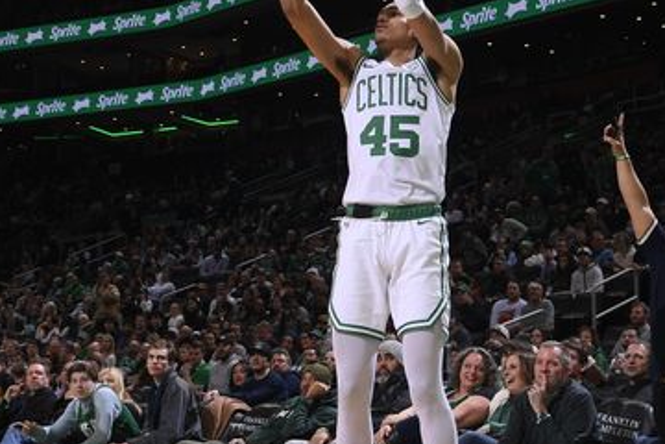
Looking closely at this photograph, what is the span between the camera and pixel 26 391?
1148 cm

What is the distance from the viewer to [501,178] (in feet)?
73.0

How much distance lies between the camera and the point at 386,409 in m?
8.83

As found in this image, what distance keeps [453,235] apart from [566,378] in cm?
1195

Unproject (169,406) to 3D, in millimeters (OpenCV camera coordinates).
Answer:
(-1192, 1344, 9698)

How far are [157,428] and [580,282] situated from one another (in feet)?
21.9

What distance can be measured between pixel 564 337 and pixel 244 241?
429 inches

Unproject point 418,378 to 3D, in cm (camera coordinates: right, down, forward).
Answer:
(32, 58, 490)

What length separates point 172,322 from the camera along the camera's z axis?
20063 millimetres

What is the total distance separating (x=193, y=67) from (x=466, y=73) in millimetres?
10198

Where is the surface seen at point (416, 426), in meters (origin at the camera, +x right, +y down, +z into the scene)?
(0.51, 1.23, 7.91)

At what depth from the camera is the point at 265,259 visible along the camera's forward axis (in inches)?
886

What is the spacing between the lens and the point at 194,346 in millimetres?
13915

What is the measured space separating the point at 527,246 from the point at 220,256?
861 cm

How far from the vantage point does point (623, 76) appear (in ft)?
85.9

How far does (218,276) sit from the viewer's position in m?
23.4

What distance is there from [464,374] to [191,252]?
18250 millimetres

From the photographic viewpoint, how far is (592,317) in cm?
1427
